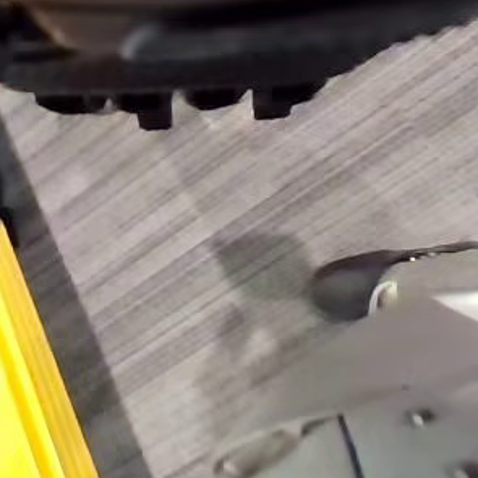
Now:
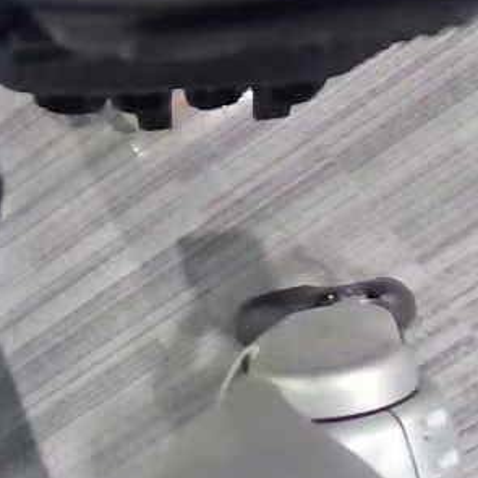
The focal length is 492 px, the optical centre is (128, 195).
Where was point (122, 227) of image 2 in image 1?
[195, 197]
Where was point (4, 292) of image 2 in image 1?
[85, 259]
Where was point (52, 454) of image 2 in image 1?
[135, 409]
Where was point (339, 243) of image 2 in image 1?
[420, 207]
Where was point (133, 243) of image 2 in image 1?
[207, 212]
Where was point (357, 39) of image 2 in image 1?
on the gripper
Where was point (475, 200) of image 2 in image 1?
out of view
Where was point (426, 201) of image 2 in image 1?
out of view
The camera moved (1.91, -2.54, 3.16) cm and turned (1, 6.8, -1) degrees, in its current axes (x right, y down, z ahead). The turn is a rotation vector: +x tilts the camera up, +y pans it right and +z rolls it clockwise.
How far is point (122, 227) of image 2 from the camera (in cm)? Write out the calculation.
Same point in image 1: (195, 197)
Lens distortion: small
Without the rotation = (195, 197) rotated by (-1, -6.8, 1) degrees = (136, 206)
Shift in y = 206 - 227 = -21 px
Pixels from centre = 206 - 195 = 11 px
Depth = (focal length * move down - pixels from centre * move ahead) / shift = (492 * (-2.54) - 11 * 3.16) / (-21) = (-1249.68 - 34.76) / (-21) = -1284.44 / (-21) = 61.2 cm
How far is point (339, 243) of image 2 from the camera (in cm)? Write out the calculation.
Same point in image 1: (420, 207)
Lens distortion: small
Without the rotation = (420, 207) rotated by (-1, -6.8, 1) degrees = (346, 219)
Shift in y = 219 - 243 = -24 px
Pixels from centre = 219 - 195 = 24 px
Depth = (focal length * move down - pixels from centre * move ahead) / shift = (492 * (-2.54) - 24 * 3.16) / (-24) = (-1249.68 - 75.84) / (-24) = -1325.52 / (-24) = 55.2 cm
